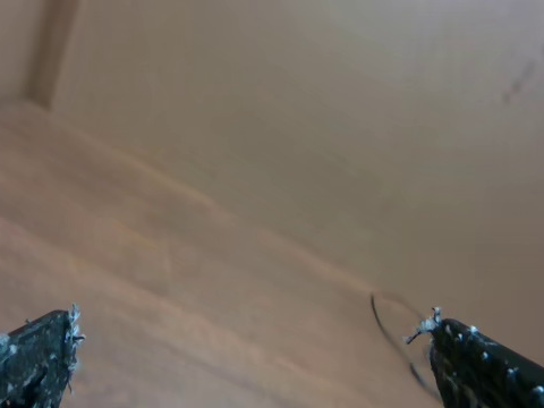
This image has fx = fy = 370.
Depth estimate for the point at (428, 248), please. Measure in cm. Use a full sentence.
Along the camera's viewing axis, the point at (428, 248) is 91.9 centimetres out.
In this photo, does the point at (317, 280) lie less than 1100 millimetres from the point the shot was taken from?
yes
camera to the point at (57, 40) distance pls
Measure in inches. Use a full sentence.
Relative to the camera, the point at (57, 40) sits at a depth of 31.4 inches.
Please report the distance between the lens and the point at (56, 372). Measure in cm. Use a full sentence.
Along the camera's viewing axis, the point at (56, 372) is 8.5 centimetres out.
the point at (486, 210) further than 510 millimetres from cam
yes
